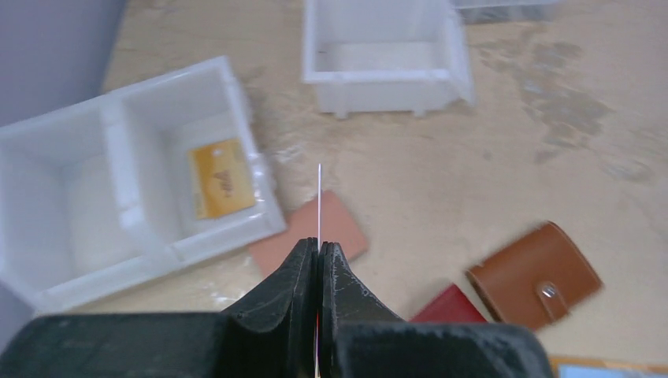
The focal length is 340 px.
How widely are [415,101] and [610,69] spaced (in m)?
0.26

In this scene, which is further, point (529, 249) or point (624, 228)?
point (624, 228)

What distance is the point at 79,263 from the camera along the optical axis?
36.2 centimetres

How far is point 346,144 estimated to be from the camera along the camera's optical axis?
395 millimetres

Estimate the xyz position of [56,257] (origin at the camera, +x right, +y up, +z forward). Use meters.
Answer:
(-0.286, -0.068, 0.341)

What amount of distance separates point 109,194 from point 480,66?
1.532 ft

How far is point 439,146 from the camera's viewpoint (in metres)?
0.39

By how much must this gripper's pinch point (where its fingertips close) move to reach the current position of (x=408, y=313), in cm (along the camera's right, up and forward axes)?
(7.7, -9.8, 19.2)

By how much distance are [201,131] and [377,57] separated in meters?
0.23

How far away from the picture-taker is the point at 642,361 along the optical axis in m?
0.32

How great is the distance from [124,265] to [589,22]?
60.8 cm

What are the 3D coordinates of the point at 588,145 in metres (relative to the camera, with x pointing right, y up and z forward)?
(0.286, 0.052, 0.384)

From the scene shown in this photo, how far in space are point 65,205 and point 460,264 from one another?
1.437 ft

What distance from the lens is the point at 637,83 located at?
404 millimetres

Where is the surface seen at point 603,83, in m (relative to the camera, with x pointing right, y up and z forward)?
(0.319, 0.129, 0.406)

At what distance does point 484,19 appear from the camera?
433mm

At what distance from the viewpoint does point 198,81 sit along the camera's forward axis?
349 mm

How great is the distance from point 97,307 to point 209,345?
16.42 inches

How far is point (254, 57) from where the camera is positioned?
17.16 inches

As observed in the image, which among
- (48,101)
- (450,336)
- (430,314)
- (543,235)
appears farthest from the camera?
(48,101)

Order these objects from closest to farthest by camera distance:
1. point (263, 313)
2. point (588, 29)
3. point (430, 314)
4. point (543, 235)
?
point (263, 313), point (430, 314), point (543, 235), point (588, 29)

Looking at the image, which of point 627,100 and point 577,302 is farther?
point 627,100

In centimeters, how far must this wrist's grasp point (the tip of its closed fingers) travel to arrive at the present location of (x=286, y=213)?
22.0

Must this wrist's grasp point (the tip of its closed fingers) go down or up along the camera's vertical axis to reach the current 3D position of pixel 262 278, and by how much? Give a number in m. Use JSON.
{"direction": "down", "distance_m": 0.067}

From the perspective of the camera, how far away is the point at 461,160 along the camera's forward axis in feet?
1.26

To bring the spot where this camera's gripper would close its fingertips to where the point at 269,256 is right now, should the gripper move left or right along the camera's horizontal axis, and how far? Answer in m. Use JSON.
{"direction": "left", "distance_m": 0.061}

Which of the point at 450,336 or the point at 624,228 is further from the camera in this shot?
the point at 624,228
